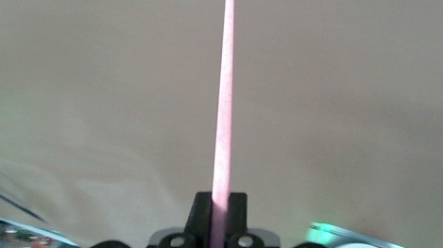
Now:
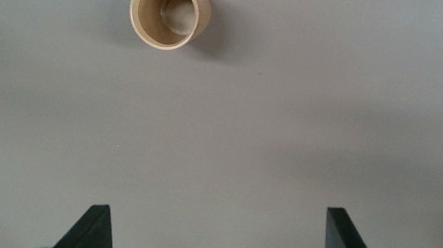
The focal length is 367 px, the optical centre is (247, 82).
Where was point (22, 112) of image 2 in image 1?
[203, 27]
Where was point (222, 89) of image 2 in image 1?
[399, 13]
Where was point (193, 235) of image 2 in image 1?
[346, 155]
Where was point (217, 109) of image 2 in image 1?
[390, 34]
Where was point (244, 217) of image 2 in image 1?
[399, 142]
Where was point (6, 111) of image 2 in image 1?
[189, 25]
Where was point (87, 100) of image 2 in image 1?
[264, 18]
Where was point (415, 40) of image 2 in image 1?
out of view
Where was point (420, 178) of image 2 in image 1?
out of view
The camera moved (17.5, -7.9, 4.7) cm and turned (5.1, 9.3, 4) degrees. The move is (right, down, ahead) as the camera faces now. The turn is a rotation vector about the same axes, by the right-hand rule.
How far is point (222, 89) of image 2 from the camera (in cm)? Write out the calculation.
Match in image 1: (399, 13)
Lens distortion: small
With the camera's turn undone = (399, 13) rotated by (-5.1, -9.3, -4) degrees = (328, 41)
Disparity in x = 328 − 222 = 106 px
Pixels from centre = 328 − 247 = 81 px
Depth = (focal length × move right − pixels from centre × move ahead) ÷ disparity = (367 × 17.5 − 81 × 4.7) ÷ 106 = (6422.5 − 380.7) ÷ 106 = 6041.8 ÷ 106 = 57.0 cm
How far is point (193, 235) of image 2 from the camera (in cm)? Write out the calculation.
Match in image 1: (346, 155)
Lens distortion: small
With the camera's turn undone = (346, 155) rotated by (-5.1, -9.3, -4) degrees = (292, 182)
Disparity in x = 292 − 193 = 99 px
Pixels from centre = 292 − 247 = 45 px
Depth = (focal length × move right − pixels from centre × move ahead) ÷ disparity = (367 × 17.5 − 45 × 4.7) ÷ 99 = (6422.5 − 211.5) ÷ 99 = 6211 ÷ 99 = 62.7 cm
